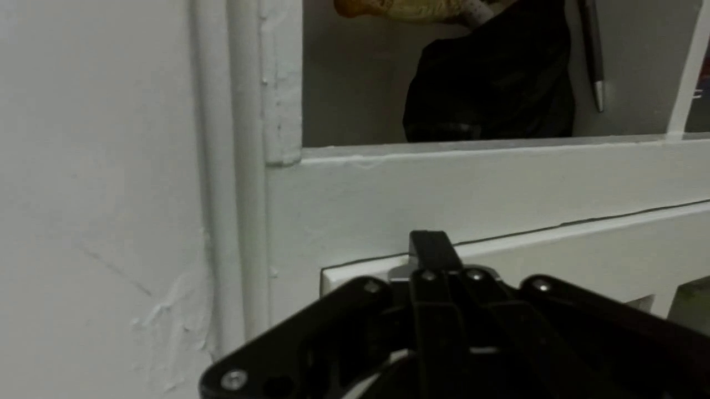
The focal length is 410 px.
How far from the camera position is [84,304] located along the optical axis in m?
0.10

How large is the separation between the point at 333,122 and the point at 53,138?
0.51m

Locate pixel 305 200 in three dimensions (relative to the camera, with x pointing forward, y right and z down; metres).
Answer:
(0.151, -0.019, -0.001)

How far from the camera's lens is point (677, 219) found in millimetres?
266

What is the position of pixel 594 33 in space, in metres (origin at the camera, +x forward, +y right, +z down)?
(0.329, 0.191, -0.136)

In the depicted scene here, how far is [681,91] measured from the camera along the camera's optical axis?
0.29 metres

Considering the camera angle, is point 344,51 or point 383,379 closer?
point 383,379

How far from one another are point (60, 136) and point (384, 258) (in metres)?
0.12

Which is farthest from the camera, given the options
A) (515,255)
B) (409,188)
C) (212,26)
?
(515,255)

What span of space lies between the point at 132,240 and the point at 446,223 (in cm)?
12.7

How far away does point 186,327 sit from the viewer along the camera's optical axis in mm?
117

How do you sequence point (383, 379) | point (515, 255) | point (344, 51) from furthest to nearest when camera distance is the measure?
point (344, 51), point (515, 255), point (383, 379)

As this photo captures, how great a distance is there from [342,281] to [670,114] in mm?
280

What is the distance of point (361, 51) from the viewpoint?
569 mm

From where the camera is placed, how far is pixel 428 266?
0.445 ft

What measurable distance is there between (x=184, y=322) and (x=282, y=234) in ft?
0.15

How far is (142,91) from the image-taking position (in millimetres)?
97

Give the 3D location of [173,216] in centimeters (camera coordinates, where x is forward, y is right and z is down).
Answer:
(10.8, -4.9, 0.4)

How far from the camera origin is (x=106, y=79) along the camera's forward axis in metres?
0.09

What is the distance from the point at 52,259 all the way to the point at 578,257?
0.24 metres

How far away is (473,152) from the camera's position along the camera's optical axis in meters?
0.18

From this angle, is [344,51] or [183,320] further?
[344,51]
